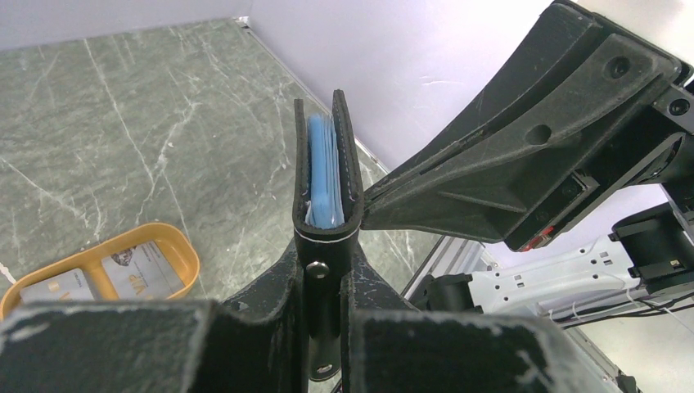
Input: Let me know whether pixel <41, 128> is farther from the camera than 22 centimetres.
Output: Yes
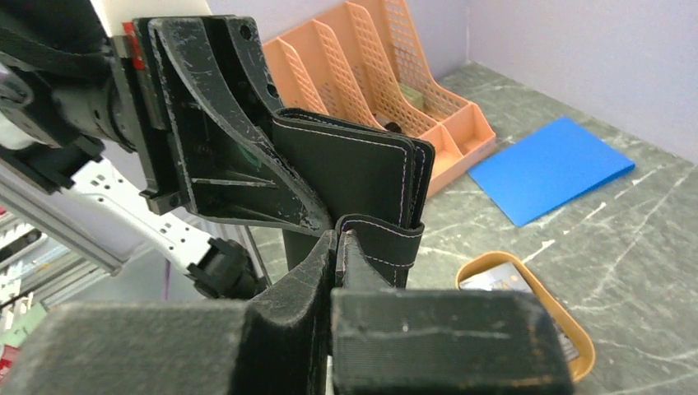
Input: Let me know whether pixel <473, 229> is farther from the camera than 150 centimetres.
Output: No
